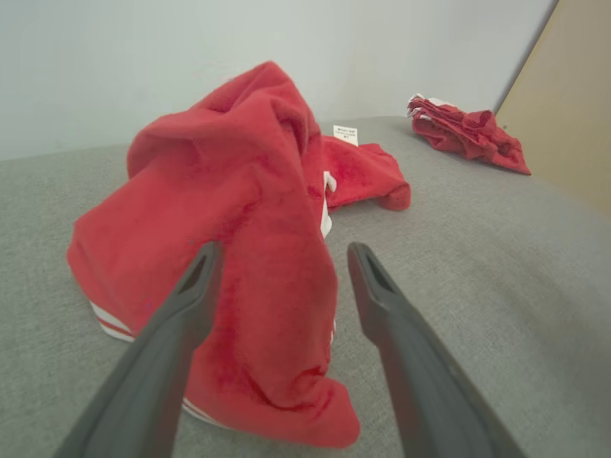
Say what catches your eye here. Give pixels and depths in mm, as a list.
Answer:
- tan board (599,95): 978 mm

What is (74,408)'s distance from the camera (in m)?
0.11

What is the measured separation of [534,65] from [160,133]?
4.499 feet

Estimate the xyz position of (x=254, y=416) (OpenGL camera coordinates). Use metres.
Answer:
(-0.019, -0.071, -0.111)

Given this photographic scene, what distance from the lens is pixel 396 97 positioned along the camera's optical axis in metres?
0.82

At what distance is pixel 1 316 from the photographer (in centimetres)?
12.4

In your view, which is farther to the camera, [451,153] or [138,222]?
[451,153]

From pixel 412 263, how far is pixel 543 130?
1.18 metres

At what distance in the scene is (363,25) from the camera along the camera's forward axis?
2.099ft

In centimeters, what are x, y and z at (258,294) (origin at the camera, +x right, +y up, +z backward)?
(-1.9, -2.6, -12.1)

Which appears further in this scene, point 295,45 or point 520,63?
point 520,63

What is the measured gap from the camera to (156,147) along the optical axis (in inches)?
5.83

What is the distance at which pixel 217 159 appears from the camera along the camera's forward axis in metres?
0.13

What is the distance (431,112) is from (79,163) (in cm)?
46.4

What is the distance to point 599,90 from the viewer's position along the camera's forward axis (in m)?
0.98

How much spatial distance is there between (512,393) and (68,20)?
571mm

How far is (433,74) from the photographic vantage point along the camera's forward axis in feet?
2.83

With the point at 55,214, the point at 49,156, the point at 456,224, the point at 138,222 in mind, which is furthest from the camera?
the point at 456,224
